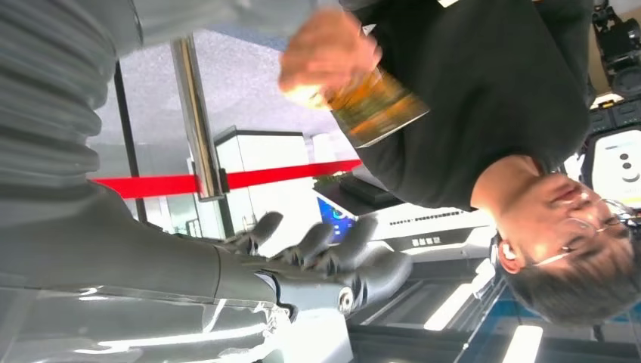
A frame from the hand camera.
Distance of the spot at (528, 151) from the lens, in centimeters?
53.3 cm.
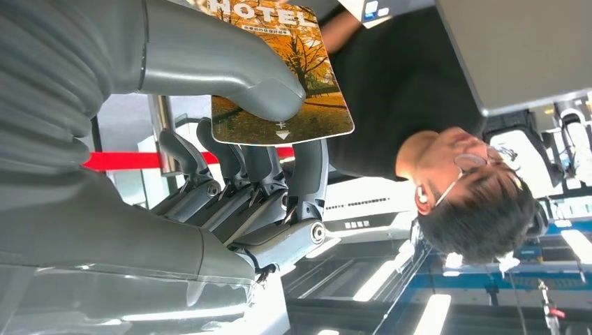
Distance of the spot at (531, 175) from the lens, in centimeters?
164.7 cm.
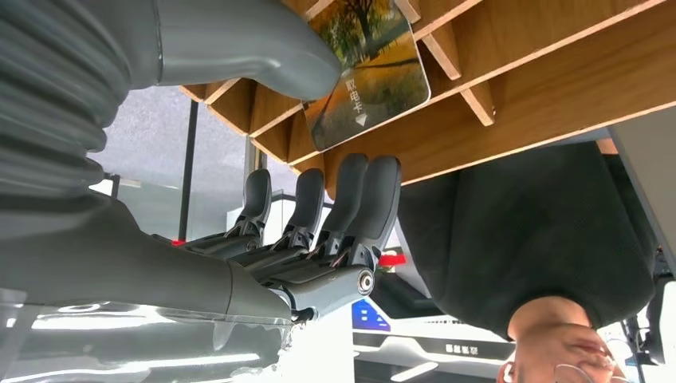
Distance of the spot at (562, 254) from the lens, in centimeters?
53.7 cm.
